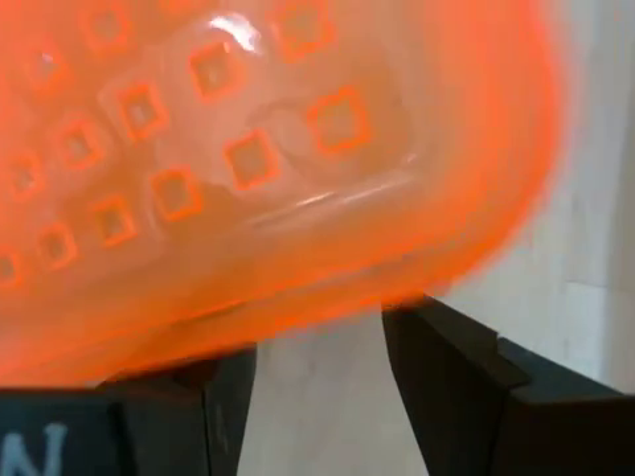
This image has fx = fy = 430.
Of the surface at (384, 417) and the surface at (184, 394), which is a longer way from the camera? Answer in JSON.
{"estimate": "surface at (384, 417)"}

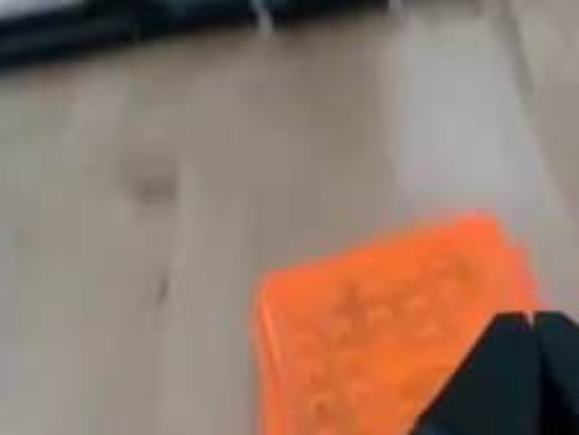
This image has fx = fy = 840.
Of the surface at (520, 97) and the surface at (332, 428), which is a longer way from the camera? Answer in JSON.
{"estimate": "surface at (520, 97)"}

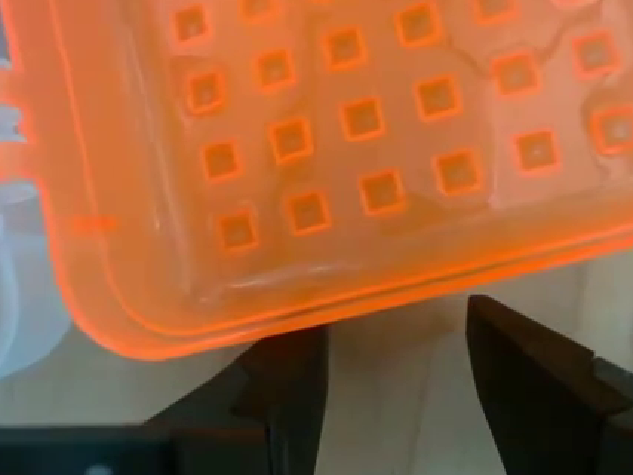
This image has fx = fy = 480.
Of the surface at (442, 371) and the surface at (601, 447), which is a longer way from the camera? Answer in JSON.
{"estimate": "surface at (442, 371)"}

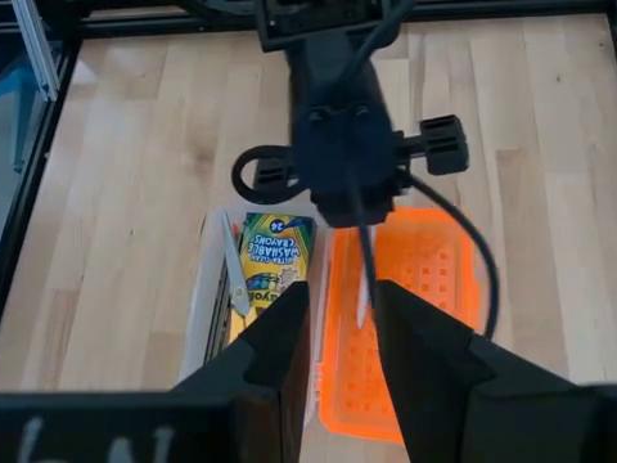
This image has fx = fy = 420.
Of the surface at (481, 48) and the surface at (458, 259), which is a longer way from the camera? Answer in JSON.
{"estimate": "surface at (481, 48)"}

